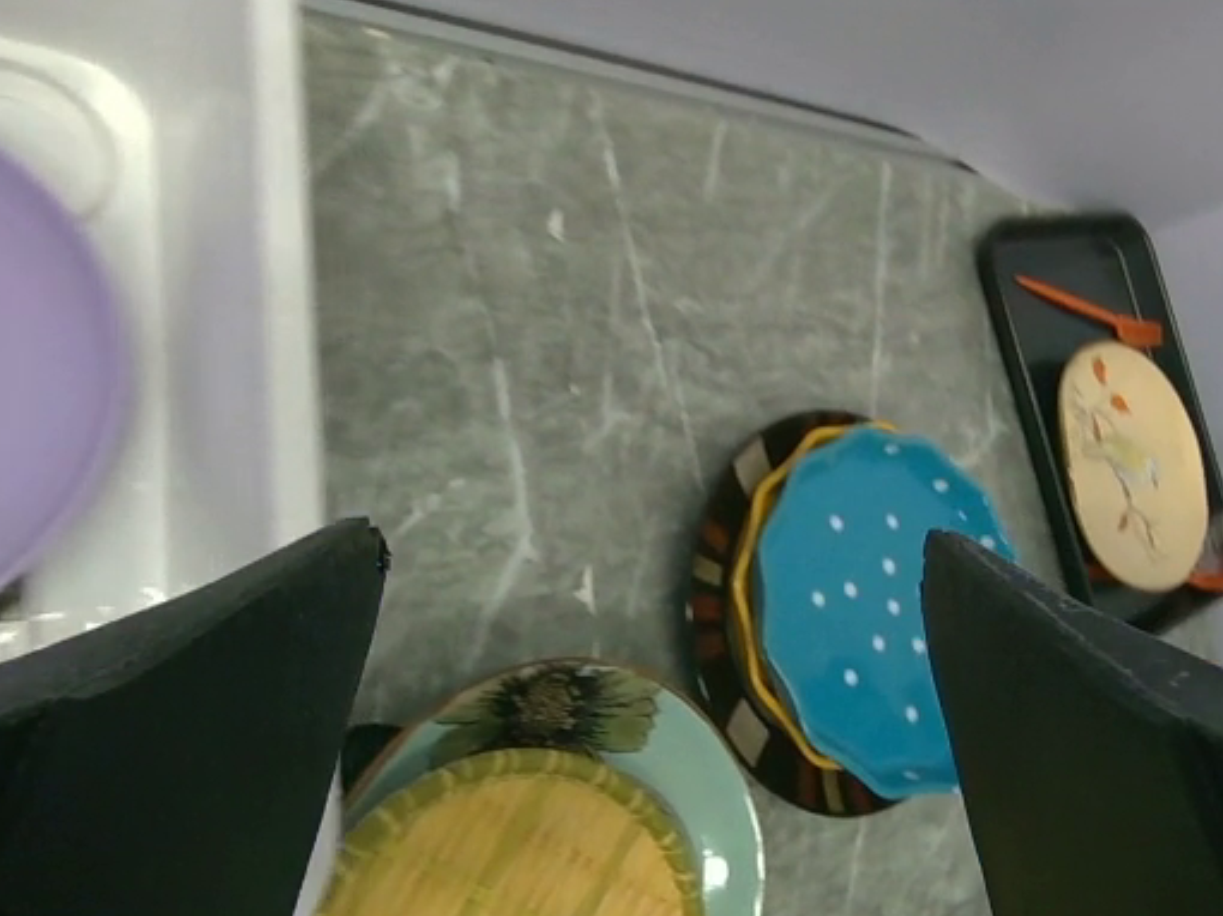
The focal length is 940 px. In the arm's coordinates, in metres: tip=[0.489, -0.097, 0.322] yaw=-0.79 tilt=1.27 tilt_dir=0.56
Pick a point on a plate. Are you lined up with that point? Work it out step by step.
Plate: pixel (842, 543)
Where the gripper would land if lowered vertically: (266, 662)
Gap right in the image ~ 0.273 m
Gap up in the image ~ 0.076 m
Image right, in the arm's axes = (cos(yaw), sin(yaw)) = (cos(-0.79), sin(-0.79)) = (0.704, -0.710)
Image up, in the arm's axes = (-sin(yaw), cos(yaw)) = (0.710, 0.704)
Move = gap right * image right + gap up * image up = 0.273 * (0.704, -0.710) + 0.076 * (0.710, 0.704) = (0.246, -0.140) m
Goal = tip + move = (0.489, -0.097) + (0.246, -0.140) = (0.735, -0.237) m
Distance to move = sqrt(0.246**2 + (-0.140)**2) = 0.283 m
Lined up (within 0.02 m)? 0.283 >= 0.02, so no
